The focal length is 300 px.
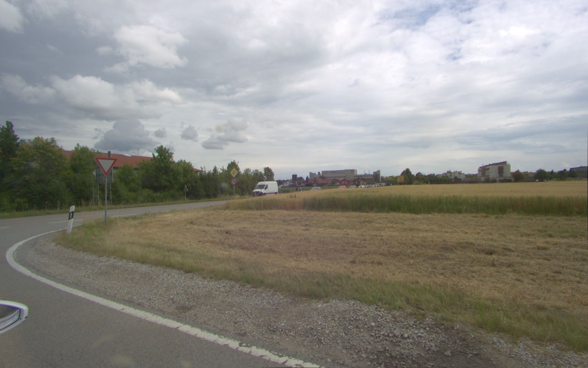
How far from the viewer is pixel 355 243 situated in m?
8.52

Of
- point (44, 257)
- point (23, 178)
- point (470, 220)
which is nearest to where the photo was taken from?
point (44, 257)

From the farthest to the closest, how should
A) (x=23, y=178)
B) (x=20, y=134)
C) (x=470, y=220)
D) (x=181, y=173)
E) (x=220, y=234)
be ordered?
(x=181, y=173) > (x=20, y=134) > (x=23, y=178) > (x=470, y=220) > (x=220, y=234)

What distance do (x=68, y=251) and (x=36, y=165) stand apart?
99.2 ft

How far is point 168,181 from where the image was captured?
45.2 meters

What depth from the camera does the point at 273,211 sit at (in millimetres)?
18400

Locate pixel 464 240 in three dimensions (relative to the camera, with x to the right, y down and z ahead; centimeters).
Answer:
(487, 141, 862)

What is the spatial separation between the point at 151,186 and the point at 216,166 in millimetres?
14390

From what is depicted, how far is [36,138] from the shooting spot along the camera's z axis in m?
31.3

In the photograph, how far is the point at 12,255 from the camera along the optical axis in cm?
716

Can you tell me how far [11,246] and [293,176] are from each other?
204ft

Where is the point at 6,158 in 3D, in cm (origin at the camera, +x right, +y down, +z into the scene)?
(-3287, -342, 3434)

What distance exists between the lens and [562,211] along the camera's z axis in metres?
14.5

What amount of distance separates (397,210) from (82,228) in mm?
14995

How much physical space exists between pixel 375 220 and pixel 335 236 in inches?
165

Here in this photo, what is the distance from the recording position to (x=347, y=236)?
993 centimetres

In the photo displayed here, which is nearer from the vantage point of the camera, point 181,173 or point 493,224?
point 493,224

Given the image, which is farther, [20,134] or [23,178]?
[20,134]

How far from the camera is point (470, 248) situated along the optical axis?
24.8 ft

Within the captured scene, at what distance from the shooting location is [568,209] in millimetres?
14510

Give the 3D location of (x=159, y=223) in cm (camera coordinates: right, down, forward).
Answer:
(-600, 143, 1334)

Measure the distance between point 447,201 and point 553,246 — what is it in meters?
8.66

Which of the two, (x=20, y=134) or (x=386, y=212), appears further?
(x=20, y=134)
